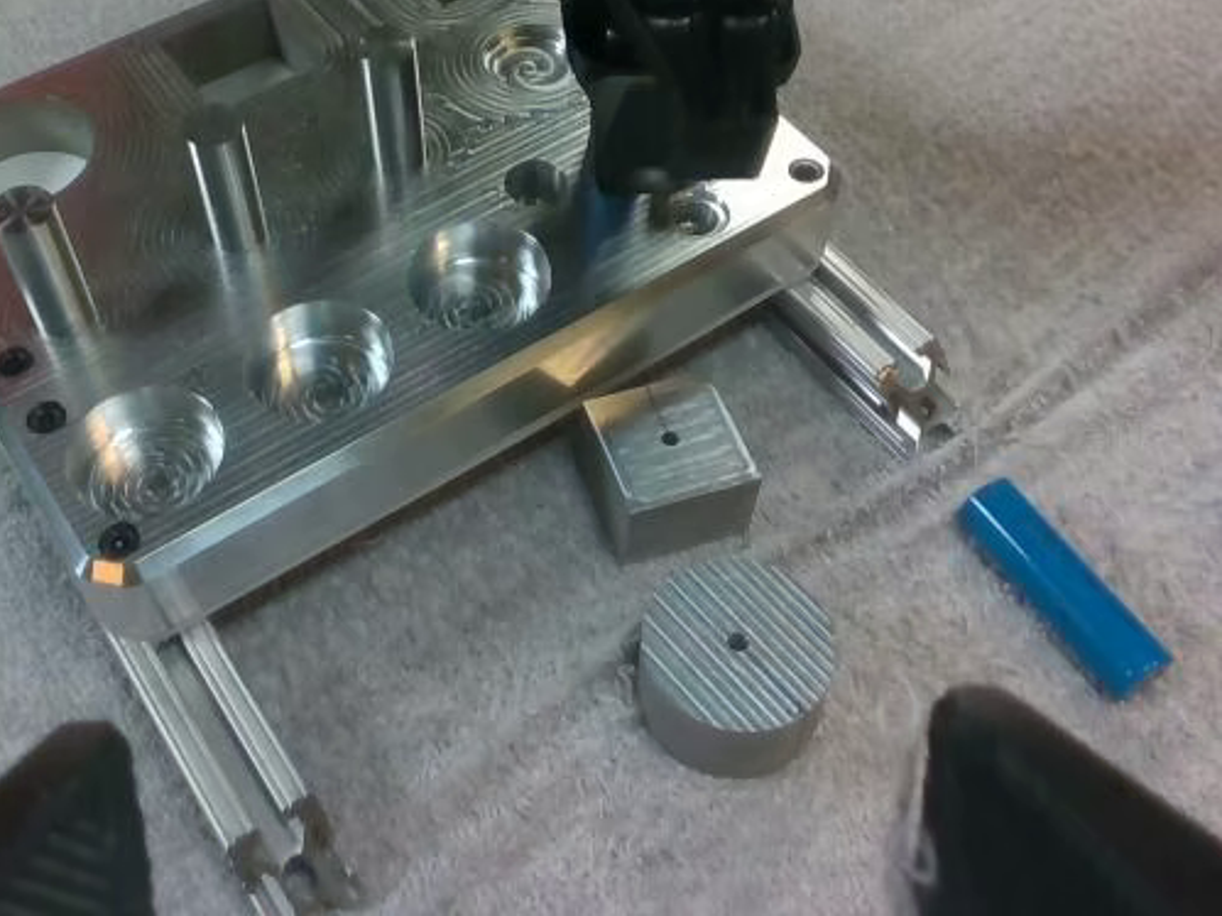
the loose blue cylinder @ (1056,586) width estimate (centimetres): 1.8
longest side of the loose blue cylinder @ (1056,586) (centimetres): 6.5
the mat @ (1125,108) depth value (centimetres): 53.2
